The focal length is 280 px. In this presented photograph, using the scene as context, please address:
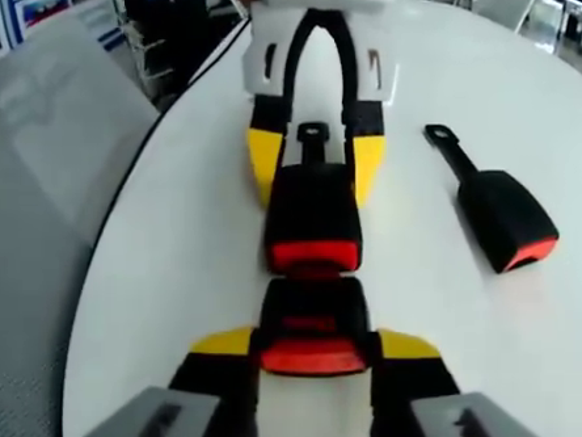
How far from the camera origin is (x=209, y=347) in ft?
0.291

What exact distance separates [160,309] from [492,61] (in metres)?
0.641

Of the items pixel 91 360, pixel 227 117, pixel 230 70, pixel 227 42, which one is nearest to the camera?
pixel 91 360

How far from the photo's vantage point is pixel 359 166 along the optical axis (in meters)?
0.163

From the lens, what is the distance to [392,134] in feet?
0.742

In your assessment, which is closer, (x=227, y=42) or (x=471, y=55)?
(x=471, y=55)

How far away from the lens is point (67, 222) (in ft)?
0.562

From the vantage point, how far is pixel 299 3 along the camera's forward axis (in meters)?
0.120

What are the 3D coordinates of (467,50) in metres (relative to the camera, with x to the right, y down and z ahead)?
(0.359, -0.344, 0.404)

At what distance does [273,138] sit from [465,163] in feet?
0.515

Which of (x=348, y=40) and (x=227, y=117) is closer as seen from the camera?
(x=348, y=40)

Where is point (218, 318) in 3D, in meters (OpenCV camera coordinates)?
(-0.040, 0.055, 0.142)

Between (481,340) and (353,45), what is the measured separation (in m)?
0.184

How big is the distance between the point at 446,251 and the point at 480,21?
1216 mm

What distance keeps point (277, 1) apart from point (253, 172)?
0.126 m

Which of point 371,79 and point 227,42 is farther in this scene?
point 227,42

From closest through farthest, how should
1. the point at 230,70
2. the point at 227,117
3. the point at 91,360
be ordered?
the point at 91,360
the point at 227,117
the point at 230,70

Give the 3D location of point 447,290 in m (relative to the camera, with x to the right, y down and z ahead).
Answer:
(0.088, 0.042, 0.135)

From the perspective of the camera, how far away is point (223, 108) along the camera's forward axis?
287 mm

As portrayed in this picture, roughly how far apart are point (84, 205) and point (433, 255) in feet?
0.891

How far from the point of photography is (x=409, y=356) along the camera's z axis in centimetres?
8.2

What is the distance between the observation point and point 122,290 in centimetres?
15.6

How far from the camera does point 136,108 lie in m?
0.270
